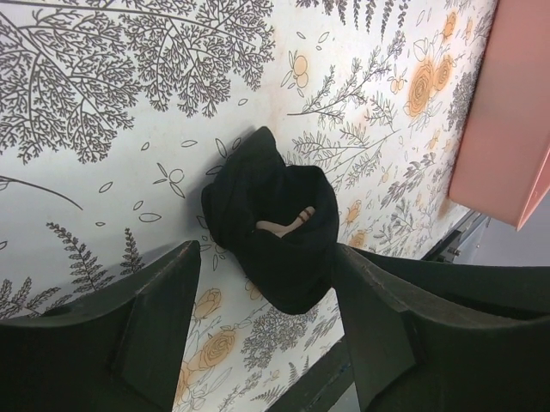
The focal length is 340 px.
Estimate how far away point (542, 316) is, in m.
0.117
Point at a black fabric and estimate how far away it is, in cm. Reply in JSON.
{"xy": [254, 188], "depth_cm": 16.4}
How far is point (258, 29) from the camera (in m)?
0.148
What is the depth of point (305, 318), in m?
0.277
